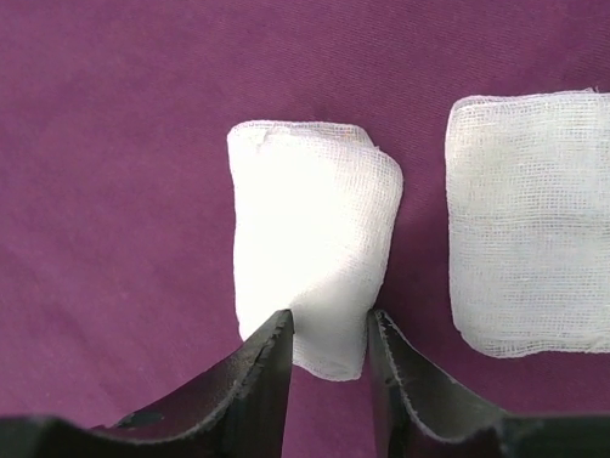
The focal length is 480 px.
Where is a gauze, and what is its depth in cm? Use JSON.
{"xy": [316, 188], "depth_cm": 13.7}
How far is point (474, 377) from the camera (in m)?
0.143
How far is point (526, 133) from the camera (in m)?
0.124
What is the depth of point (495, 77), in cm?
12.7
